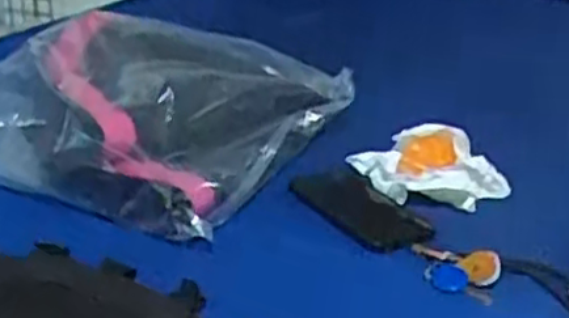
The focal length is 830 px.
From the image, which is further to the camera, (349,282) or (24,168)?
(24,168)

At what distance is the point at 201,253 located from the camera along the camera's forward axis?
769mm

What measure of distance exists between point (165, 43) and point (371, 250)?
40.4 centimetres

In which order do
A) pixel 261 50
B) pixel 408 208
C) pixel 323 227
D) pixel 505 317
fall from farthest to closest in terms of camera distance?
1. pixel 261 50
2. pixel 408 208
3. pixel 323 227
4. pixel 505 317

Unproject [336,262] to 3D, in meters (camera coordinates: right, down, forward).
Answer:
(0.047, 0.093, 0.754)

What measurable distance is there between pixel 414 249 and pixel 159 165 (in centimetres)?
25.5

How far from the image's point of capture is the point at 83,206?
33.08 inches

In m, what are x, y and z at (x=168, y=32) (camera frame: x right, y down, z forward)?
(-0.141, -0.154, 1.009)

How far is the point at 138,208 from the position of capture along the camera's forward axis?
0.793 m

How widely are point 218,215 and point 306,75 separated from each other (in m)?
0.356

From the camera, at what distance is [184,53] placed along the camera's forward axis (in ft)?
3.377

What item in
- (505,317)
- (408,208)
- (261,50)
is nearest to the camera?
(505,317)

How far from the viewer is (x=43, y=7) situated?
234.1 centimetres

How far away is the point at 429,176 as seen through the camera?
2.827 feet

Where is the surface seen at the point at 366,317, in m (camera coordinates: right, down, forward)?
(0.072, 0.139, 0.734)

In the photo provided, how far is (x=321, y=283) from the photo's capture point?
2.470 feet

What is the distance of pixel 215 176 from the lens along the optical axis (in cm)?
81.5

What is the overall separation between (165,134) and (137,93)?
0.197 feet

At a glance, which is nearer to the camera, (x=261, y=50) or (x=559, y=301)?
(x=559, y=301)

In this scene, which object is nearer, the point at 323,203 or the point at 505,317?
the point at 505,317

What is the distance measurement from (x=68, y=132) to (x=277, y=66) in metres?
0.357

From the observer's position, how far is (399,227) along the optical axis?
2.955 feet

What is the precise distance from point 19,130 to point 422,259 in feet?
1.395
